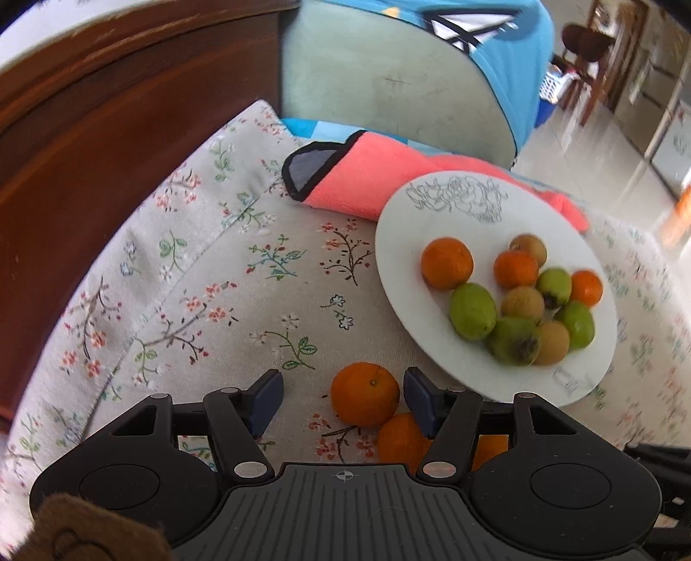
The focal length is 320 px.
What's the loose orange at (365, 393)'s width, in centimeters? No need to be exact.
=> Approx. 3 cm.
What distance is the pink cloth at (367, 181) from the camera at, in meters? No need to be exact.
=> Approx. 0.23 m.
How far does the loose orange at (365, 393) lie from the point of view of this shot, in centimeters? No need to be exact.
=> Approx. 14 cm.
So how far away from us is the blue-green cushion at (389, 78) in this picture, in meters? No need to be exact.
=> Approx. 0.31 m.
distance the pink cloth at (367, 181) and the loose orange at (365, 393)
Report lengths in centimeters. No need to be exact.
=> Approx. 16 cm.
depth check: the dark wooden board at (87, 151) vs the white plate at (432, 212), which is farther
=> The white plate.
